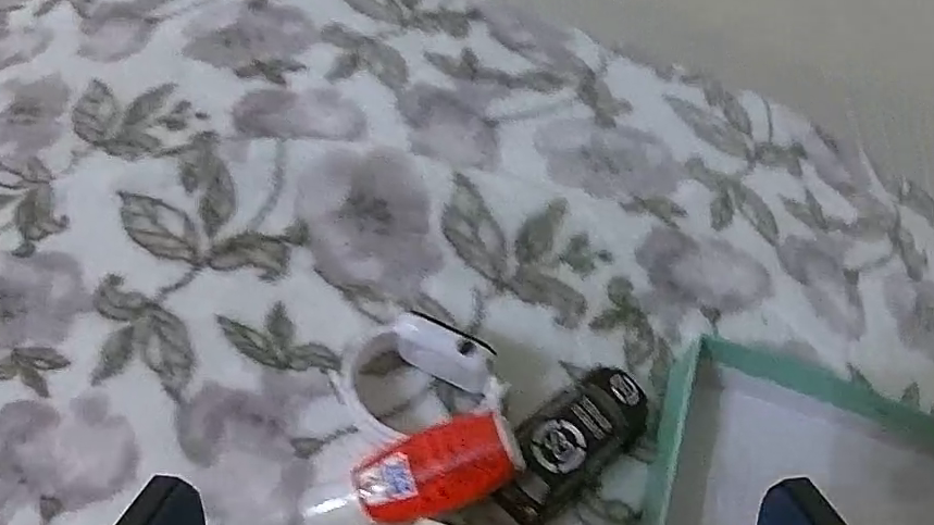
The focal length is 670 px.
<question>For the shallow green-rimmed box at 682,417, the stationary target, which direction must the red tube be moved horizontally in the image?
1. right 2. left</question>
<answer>1.</answer>
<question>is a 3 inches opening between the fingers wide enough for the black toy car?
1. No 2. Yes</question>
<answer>2.</answer>
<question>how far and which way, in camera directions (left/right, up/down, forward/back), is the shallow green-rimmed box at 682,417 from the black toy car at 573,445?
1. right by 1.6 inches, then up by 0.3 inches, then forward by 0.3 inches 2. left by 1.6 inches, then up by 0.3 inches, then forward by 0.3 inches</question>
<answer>1.</answer>
